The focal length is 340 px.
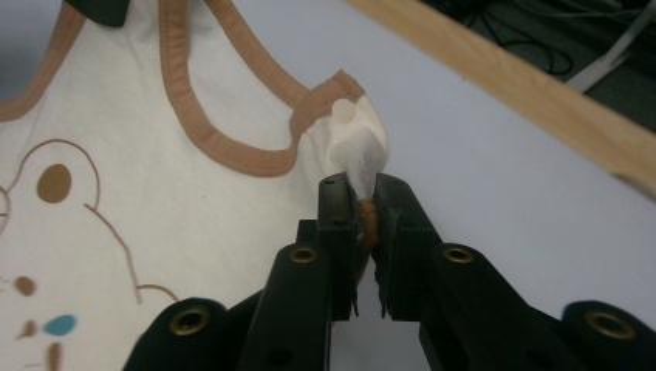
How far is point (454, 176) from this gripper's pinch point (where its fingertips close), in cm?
13.9

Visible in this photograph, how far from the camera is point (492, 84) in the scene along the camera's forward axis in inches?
12.54

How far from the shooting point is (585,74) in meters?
1.242

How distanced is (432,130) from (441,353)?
0.210 meters

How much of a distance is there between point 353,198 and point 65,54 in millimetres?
181

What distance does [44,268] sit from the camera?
163mm

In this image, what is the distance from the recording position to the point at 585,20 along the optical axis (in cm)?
147.5

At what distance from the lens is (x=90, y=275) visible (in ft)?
0.525

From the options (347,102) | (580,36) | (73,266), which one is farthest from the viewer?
(580,36)

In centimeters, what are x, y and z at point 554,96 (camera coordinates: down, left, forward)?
(-8.2, -21.1, 31.1)

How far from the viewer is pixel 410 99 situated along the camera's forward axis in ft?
0.884

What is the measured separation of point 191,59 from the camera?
162 millimetres

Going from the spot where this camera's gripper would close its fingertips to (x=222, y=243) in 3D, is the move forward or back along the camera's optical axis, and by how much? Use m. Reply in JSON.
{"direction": "forward", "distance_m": 0.030}

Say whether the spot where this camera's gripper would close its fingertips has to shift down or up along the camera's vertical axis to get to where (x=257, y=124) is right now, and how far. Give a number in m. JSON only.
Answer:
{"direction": "up", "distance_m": 0.033}

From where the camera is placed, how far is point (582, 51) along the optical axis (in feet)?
4.512

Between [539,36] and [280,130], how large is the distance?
169.9 centimetres

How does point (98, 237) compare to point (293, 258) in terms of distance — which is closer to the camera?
point (293, 258)

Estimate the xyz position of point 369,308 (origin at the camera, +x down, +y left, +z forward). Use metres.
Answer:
(0.065, -0.022, 0.178)

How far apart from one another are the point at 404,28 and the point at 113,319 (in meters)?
0.362

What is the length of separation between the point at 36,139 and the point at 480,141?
27.7 centimetres

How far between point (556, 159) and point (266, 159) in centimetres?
21.6

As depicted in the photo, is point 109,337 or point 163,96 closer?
point 109,337

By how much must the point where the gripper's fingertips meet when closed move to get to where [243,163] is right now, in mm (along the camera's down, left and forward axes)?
(-16, 45, 32)

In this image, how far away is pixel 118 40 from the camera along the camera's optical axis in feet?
0.540

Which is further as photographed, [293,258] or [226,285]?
[226,285]

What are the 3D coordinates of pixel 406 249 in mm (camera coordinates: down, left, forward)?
(14, -17, 74)

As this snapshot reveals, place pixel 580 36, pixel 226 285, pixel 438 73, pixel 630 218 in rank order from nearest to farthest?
pixel 226 285 < pixel 630 218 < pixel 438 73 < pixel 580 36
